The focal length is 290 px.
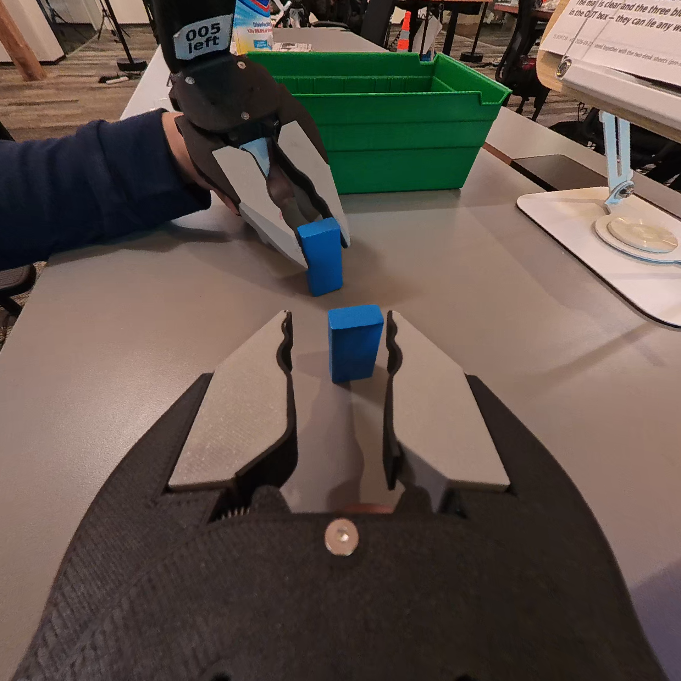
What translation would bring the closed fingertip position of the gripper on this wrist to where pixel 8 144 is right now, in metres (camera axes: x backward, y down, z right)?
(-0.093, -0.154, -0.285)

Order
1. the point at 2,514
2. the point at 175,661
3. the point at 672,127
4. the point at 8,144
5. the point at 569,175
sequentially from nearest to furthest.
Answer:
1. the point at 175,661
2. the point at 2,514
3. the point at 672,127
4. the point at 8,144
5. the point at 569,175

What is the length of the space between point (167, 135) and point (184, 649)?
33.5 centimetres

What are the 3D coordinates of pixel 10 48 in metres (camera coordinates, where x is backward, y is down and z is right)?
(-3.049, -3.120, -3.518)

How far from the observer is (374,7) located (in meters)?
1.702

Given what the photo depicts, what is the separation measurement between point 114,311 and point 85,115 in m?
3.881

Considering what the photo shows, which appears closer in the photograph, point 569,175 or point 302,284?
point 302,284

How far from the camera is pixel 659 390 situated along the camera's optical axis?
0.663 ft

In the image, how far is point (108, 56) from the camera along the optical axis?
13.353ft

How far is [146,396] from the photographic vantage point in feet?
0.626

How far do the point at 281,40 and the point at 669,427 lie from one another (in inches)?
59.76

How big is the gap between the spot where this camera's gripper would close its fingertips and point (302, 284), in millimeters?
119

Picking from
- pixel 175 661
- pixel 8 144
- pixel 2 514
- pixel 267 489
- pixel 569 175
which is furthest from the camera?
pixel 569 175

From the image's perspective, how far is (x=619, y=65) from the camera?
22.3cm

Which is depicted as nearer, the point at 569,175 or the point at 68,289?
the point at 68,289

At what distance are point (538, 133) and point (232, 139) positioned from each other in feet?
1.911

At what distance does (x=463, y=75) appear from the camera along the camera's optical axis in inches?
14.38

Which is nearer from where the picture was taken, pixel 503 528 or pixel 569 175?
pixel 503 528

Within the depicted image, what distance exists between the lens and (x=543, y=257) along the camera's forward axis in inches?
11.57

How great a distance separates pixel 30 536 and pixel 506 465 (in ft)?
0.718

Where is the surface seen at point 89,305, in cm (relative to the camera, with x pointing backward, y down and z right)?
(-23.9, -2.9, -21.0)

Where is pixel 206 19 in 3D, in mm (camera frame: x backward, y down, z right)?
(-174, -195, -81)

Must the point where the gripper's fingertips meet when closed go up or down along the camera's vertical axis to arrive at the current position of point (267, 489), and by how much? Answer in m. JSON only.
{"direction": "down", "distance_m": 0.046}

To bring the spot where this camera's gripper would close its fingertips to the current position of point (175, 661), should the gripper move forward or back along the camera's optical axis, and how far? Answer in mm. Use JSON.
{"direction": "back", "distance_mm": 115}

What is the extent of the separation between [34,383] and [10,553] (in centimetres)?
10.4

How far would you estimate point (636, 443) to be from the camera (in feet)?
0.586

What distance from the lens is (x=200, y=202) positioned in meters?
0.290
